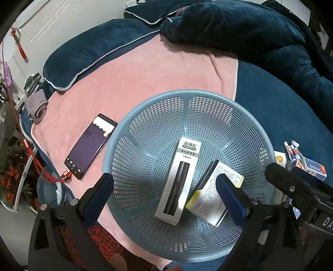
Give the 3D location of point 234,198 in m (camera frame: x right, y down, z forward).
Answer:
(0.046, 0.040, 0.071)

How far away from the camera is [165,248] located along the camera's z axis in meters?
0.110

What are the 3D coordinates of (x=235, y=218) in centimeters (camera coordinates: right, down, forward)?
(4.8, 5.4, 6.6)

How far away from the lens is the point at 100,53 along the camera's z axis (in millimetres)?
366

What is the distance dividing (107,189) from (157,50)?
1.730ft

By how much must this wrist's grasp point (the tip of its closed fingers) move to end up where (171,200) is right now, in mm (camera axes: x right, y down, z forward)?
(8, 49, 30)

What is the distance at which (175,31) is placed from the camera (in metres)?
0.331

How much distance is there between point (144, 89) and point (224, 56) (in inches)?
14.69

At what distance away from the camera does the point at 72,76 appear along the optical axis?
0.310 meters

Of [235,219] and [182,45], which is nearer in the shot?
[235,219]

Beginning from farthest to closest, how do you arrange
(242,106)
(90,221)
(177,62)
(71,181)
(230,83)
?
(177,62)
(230,83)
(242,106)
(71,181)
(90,221)

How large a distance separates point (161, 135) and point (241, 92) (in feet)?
0.892

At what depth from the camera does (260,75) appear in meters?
0.355

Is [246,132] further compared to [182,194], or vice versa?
[246,132]

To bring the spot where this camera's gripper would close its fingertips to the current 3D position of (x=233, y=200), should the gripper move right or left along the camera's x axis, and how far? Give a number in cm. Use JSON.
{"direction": "right", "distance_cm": 4.7}

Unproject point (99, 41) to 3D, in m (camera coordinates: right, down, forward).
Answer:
(-0.296, -0.434, 0.387)

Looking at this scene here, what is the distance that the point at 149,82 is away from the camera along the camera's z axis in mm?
332

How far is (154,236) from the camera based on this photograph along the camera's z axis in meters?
0.126

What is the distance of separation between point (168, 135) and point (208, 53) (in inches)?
16.12

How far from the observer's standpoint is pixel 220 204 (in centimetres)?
16.5

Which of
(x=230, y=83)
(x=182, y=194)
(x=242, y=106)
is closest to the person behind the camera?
(x=182, y=194)

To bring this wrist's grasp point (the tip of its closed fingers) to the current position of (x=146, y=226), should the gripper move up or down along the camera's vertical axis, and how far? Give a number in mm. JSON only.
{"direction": "down", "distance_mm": 82}

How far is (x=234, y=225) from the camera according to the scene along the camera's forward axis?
0.443 ft

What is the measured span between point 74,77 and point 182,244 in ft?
1.660

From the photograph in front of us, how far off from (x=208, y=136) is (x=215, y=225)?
163mm

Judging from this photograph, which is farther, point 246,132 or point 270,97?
point 270,97

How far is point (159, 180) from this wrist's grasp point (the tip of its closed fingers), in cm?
8.7
